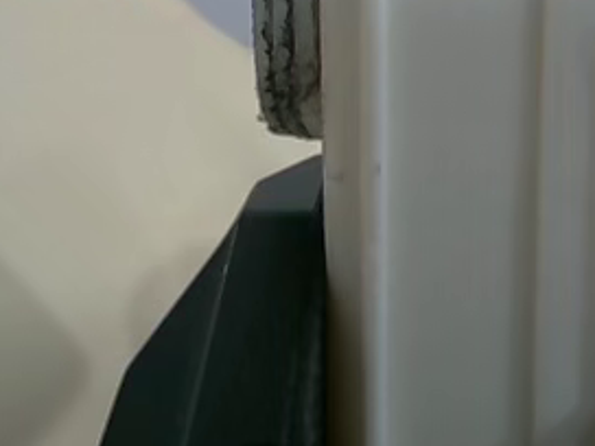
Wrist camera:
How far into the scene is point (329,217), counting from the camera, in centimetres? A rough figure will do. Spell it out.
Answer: Seven centimetres.
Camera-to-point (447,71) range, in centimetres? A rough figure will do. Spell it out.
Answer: Six centimetres.
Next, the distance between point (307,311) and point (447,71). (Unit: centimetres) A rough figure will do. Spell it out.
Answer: Two centimetres.
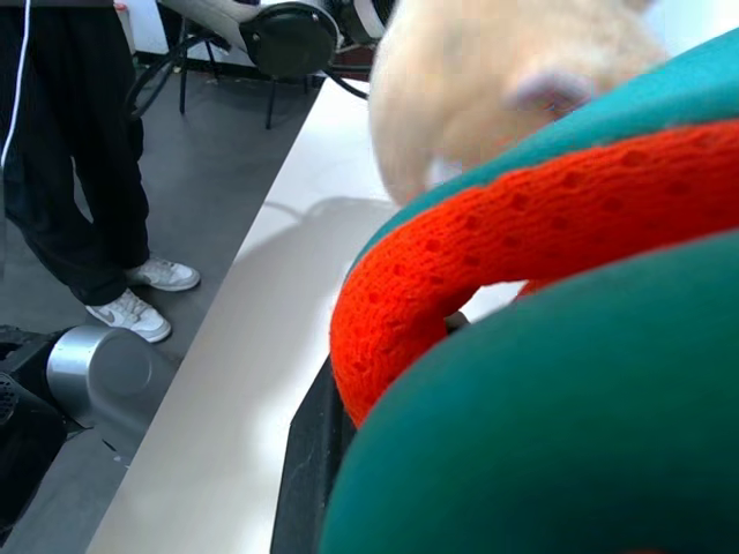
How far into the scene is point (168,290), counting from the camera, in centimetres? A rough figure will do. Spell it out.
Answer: One hundred fifteen centimetres.
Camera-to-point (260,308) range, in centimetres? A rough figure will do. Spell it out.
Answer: Thirty-two centimetres.
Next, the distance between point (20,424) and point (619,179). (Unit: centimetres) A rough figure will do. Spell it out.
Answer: Thirty-four centimetres.
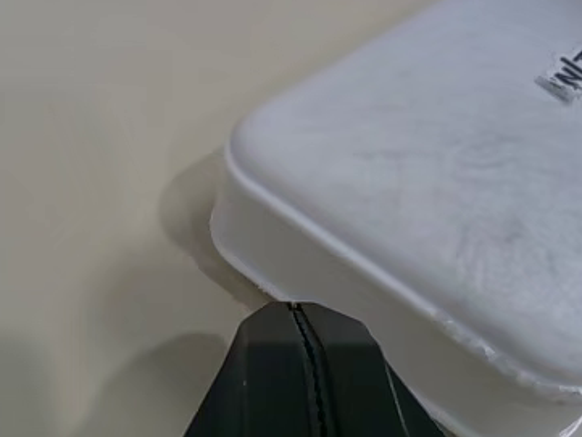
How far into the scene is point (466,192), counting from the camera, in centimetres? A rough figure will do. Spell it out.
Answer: Eleven centimetres.
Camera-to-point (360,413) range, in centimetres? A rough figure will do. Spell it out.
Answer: Six centimetres.
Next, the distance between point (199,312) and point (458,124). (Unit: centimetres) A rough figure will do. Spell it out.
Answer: Six centimetres.
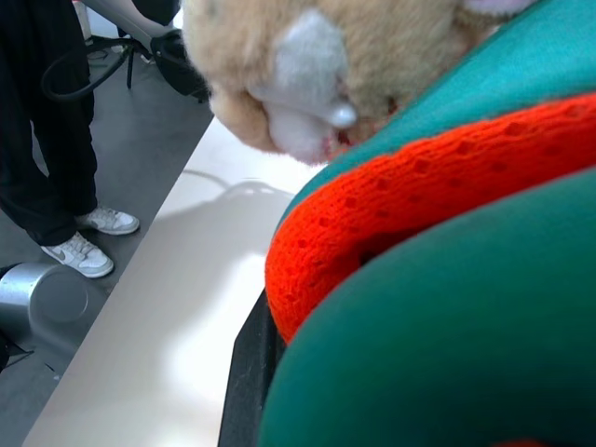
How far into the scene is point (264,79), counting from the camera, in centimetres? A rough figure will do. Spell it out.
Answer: Eight centimetres.
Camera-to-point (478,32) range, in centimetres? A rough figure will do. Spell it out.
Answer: Seven centimetres.
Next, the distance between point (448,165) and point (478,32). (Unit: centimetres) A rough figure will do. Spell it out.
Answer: Four centimetres.
